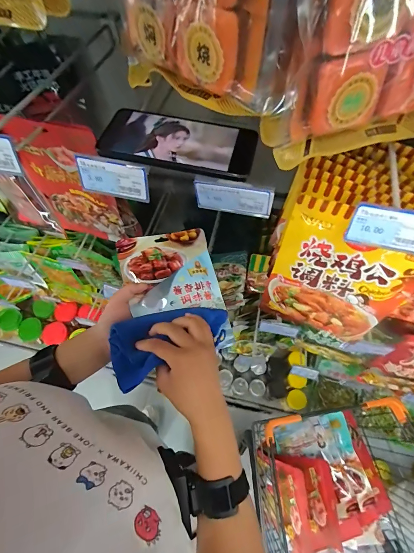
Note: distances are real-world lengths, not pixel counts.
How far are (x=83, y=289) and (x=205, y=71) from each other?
913 mm

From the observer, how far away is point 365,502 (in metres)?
0.675

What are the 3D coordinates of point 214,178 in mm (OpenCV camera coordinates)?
(8, -99, 293)

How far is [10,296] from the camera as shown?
1.243 metres

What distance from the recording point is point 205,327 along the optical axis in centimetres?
38.5

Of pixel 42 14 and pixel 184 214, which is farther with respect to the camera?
pixel 184 214

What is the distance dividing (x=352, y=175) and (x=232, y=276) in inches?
18.67

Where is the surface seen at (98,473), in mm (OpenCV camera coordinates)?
(-86, 157, 229)

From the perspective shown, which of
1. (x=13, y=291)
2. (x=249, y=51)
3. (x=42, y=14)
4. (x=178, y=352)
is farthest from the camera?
(x=13, y=291)

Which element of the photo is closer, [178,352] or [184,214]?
[178,352]

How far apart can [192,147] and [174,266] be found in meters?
0.202

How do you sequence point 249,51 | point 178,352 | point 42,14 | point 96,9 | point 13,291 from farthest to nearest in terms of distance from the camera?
point 13,291 > point 96,9 > point 178,352 > point 249,51 > point 42,14

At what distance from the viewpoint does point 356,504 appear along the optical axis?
0.662 metres

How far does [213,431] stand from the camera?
1.093 feet

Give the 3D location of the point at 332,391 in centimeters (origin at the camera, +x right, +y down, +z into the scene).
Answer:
(49.5, 45.3, 113.7)

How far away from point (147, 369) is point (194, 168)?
0.248 m

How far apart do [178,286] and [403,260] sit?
302 mm

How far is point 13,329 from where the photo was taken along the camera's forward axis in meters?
1.313

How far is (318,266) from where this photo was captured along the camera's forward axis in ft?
1.316

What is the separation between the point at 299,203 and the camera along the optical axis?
1.163 feet

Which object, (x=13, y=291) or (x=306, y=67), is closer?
(x=306, y=67)

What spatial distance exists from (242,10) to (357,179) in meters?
0.226

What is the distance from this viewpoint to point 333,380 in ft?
3.760
